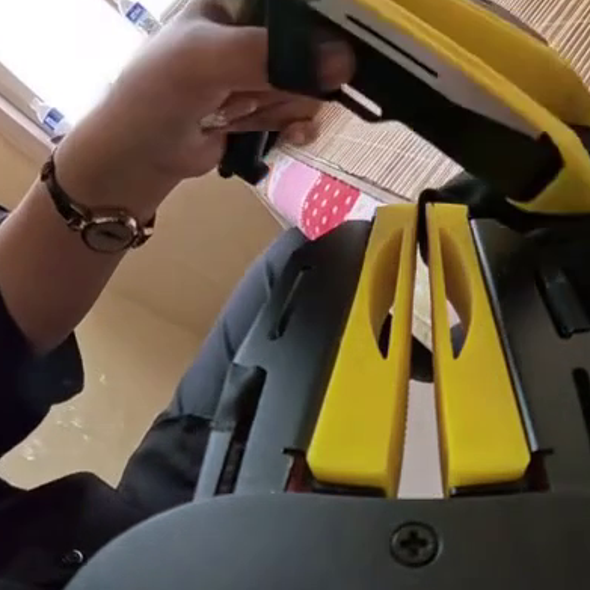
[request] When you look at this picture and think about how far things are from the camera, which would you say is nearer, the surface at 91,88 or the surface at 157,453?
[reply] the surface at 157,453
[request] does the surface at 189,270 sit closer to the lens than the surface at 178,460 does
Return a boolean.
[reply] false
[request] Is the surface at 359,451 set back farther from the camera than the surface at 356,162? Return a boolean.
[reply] false
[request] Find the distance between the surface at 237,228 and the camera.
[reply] about 1.748 m
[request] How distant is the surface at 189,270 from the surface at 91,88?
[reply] about 0.845 m
